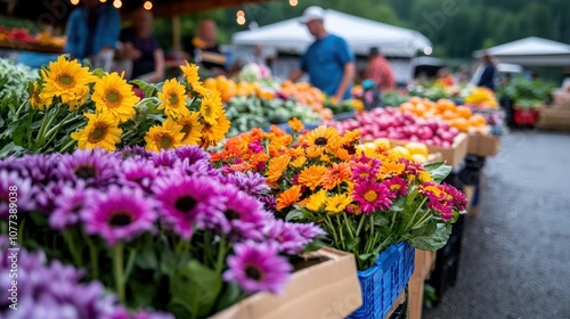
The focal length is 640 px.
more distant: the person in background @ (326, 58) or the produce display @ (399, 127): The person in background
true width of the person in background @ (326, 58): 0.52 metres
